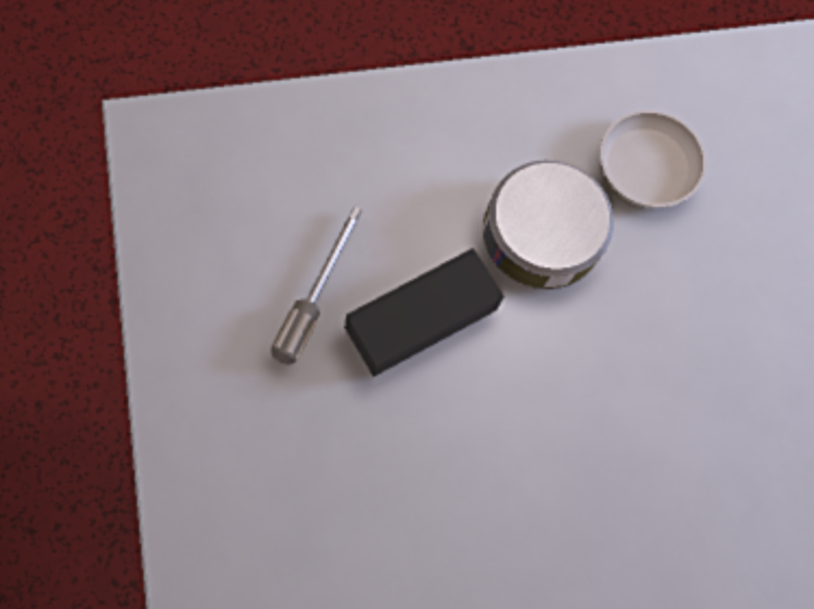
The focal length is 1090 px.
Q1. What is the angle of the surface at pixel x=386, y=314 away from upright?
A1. 90 degrees.

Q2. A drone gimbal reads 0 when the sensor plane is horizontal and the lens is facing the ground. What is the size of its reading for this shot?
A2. 19 degrees.

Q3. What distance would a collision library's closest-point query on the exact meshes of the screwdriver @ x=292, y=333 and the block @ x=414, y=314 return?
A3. 0.7 inches.

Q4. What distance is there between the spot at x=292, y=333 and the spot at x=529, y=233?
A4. 6.8 inches.

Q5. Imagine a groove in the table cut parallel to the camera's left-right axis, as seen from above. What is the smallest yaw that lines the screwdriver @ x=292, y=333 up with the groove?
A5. 66 degrees.

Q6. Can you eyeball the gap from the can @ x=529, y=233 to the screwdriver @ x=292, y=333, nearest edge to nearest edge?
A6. 3.3 inches.

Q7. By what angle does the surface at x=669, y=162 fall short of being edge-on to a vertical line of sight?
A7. 90 degrees.

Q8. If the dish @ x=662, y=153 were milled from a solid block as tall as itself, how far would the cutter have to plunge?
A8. 0.5 inches.

